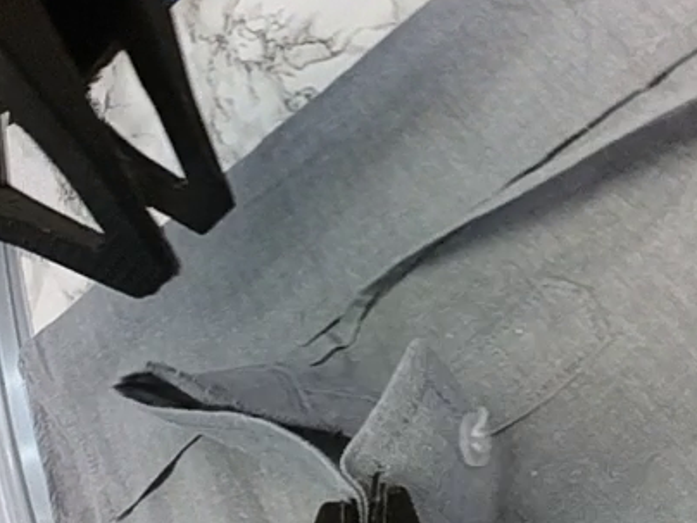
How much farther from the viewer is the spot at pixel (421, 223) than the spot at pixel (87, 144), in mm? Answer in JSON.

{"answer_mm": 86}

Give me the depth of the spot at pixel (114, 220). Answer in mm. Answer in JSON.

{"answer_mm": 122}

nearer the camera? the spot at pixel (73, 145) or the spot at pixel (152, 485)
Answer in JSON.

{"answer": "spot at pixel (73, 145)"}

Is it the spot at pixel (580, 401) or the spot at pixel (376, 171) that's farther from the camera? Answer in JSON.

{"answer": "spot at pixel (376, 171)"}

